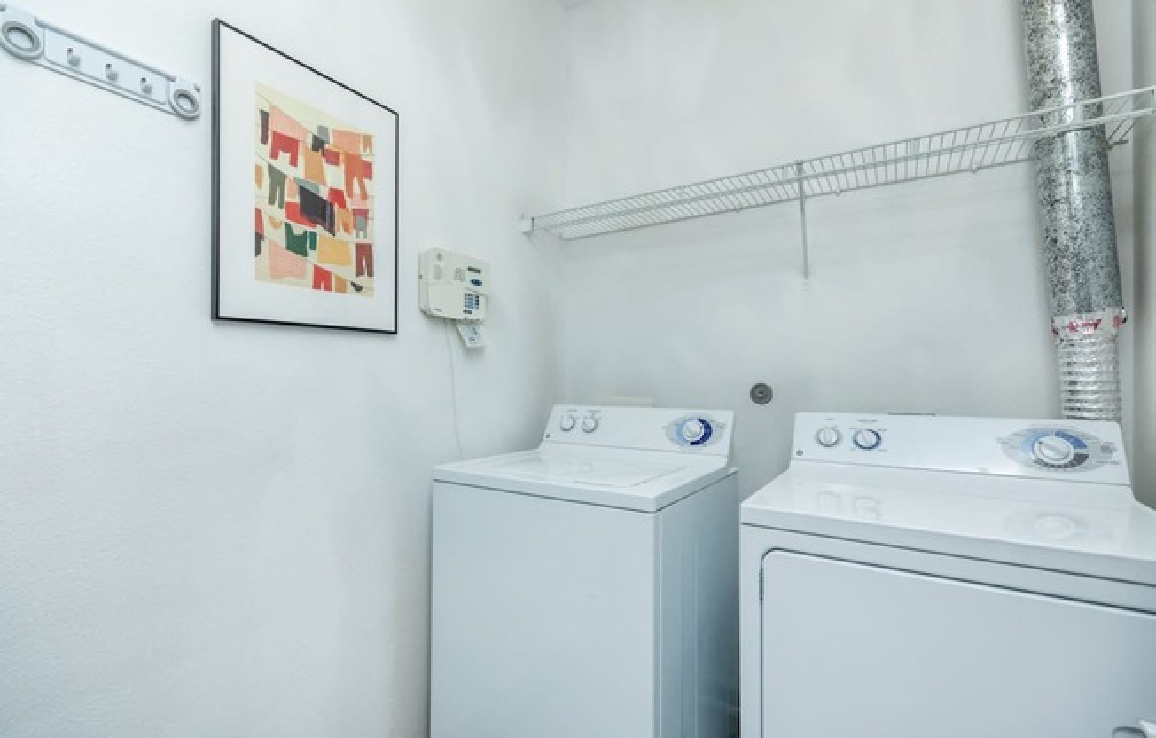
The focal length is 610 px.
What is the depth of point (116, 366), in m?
1.162
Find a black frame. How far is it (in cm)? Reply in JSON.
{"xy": [217, 181], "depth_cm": 128.7}
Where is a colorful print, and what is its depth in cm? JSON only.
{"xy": [312, 199], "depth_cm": 146.7}
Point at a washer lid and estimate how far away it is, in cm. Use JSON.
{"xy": [593, 474], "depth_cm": 161.3}
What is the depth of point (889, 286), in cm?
183.5
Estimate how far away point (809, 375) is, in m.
1.953
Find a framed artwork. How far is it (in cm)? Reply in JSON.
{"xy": [298, 194], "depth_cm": 143.9}
